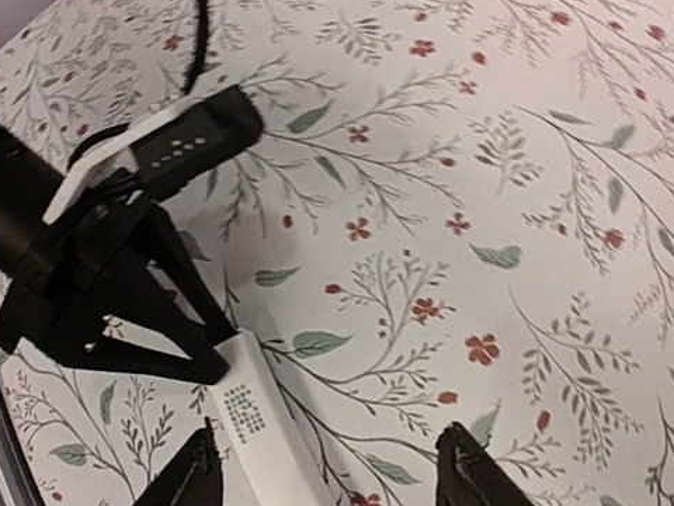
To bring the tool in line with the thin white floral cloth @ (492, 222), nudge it right.
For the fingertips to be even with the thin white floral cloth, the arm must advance 155 millimeters.
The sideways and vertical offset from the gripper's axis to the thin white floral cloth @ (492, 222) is 91 millimeters to the right and 27 millimeters down.
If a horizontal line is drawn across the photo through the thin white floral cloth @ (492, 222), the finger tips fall below it.
